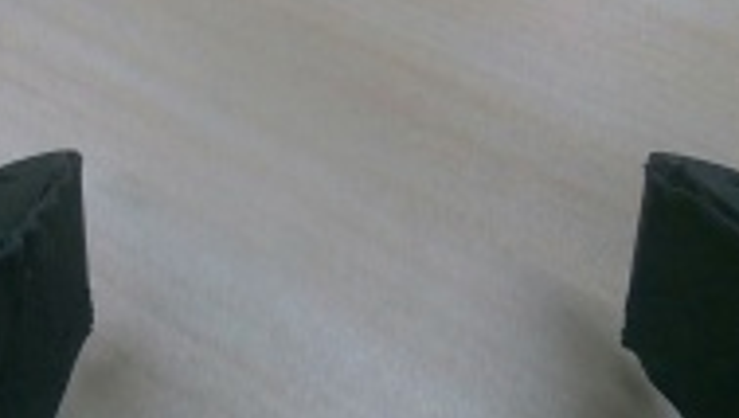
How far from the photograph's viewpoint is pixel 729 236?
3.16 inches

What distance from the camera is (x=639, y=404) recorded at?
113 millimetres

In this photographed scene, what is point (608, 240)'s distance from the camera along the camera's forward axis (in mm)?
124

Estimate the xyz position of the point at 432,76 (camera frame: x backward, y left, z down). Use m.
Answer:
(-0.136, -0.010, -0.021)

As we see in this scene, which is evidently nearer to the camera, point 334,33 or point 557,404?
point 557,404

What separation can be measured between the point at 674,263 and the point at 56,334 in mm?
61

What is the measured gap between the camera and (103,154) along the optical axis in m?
0.12

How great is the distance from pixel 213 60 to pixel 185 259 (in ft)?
0.12

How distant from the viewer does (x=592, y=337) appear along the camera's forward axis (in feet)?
0.38

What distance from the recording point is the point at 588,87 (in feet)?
0.45

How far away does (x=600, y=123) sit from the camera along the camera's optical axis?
13.4cm

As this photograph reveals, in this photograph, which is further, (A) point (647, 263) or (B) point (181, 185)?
(B) point (181, 185)

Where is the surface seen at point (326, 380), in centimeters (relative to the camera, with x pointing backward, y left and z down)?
(-11.0, 0.6, 2.2)

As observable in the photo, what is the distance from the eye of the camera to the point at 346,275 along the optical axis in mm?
117

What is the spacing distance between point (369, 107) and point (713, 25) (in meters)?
0.06

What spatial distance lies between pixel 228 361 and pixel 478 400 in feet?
0.10

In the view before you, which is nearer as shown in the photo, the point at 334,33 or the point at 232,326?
the point at 232,326

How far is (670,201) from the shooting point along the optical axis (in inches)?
3.48

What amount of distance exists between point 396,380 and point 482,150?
1.51 inches

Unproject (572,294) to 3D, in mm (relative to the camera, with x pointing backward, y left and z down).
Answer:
(-119, -27, 11)

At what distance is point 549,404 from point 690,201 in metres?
0.04
